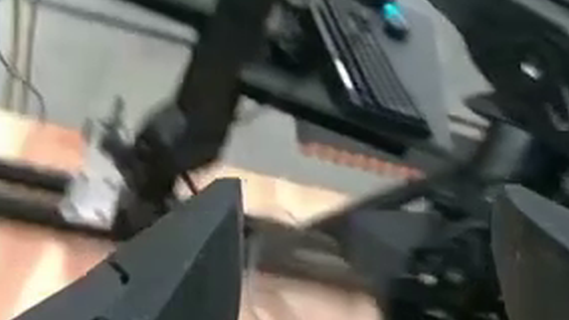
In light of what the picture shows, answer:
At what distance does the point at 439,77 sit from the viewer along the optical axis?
3.964 ft

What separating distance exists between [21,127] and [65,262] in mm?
214

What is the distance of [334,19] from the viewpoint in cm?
118.1

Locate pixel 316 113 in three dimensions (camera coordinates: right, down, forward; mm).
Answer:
(51, -73, 1011)

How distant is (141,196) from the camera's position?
71.2 cm

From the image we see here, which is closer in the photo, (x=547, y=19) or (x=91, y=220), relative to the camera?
(x=547, y=19)

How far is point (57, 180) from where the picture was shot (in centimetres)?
75.6

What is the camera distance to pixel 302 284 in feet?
2.565

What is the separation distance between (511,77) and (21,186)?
1.846ft

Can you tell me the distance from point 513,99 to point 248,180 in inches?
21.51

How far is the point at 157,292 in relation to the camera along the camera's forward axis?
0.070 meters

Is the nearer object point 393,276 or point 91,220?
point 393,276

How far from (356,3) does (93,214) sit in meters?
0.769

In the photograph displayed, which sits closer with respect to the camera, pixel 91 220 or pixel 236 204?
pixel 236 204

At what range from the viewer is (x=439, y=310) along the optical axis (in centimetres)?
38.0

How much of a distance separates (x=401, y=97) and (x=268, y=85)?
217mm

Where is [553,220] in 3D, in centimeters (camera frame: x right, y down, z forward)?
(3.7, 0.8, 8.9)

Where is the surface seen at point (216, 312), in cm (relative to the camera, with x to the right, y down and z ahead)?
(-0.9, 2.0, 8.7)

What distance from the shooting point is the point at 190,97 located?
0.604 metres

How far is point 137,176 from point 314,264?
0.244 meters

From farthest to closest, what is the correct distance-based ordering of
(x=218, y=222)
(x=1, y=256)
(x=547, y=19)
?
(x=1, y=256) → (x=547, y=19) → (x=218, y=222)

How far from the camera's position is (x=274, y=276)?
77.9 cm

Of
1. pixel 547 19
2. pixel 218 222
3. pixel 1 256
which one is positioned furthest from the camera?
pixel 1 256
